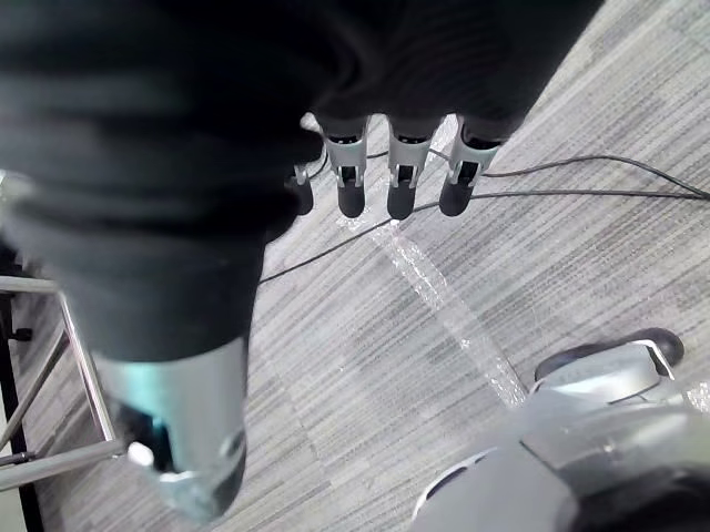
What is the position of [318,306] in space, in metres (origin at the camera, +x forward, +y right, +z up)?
(0.750, -0.058, -0.062)

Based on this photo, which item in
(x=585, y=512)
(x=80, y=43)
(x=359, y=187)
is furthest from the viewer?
(x=359, y=187)

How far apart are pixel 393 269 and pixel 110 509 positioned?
3.903ft

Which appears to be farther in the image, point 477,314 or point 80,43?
point 477,314

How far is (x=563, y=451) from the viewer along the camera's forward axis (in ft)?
0.492

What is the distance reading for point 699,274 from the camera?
46.0 cm

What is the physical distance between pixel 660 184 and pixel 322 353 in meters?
0.647

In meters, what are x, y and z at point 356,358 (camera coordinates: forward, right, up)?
(0.696, 0.024, -0.166)

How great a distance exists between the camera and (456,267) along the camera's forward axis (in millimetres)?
617

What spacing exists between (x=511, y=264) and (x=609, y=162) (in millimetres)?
209

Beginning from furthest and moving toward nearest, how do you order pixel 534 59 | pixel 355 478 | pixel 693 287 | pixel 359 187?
pixel 355 478 → pixel 693 287 → pixel 359 187 → pixel 534 59

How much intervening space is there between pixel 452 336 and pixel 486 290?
0.334ft

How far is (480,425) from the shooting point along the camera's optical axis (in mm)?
575

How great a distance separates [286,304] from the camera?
791mm

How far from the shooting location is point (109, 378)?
0.064m

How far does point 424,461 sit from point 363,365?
205 millimetres

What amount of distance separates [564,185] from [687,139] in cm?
16.5

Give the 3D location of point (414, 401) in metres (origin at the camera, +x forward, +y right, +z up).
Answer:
(0.632, 0.131, -0.232)

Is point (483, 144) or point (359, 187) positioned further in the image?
point (359, 187)

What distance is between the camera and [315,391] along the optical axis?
0.736m

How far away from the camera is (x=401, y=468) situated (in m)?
0.633

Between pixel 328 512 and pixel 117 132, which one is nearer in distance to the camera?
pixel 117 132

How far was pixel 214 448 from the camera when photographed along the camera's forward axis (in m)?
0.072
